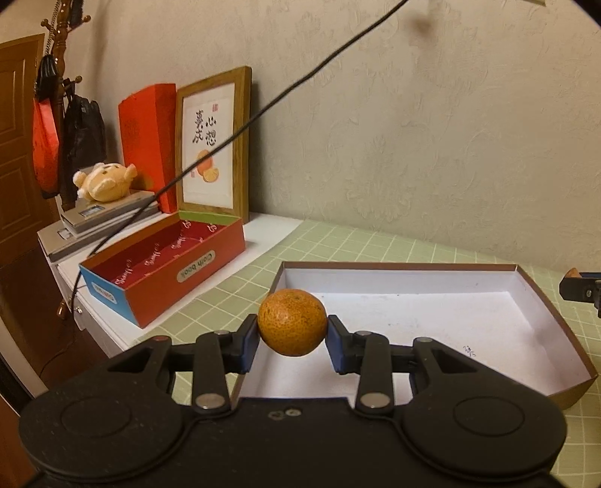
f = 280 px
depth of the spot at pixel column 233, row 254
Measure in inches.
17.9 in, roughly.

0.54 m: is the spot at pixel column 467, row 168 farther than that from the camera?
No.

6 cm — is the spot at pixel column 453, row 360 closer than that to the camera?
No.

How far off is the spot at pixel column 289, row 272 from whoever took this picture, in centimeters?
Around 34.9 cm.

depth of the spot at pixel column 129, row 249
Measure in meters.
Maybe 0.441 m.

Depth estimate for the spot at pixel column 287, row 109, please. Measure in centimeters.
Close to 52.3 cm.

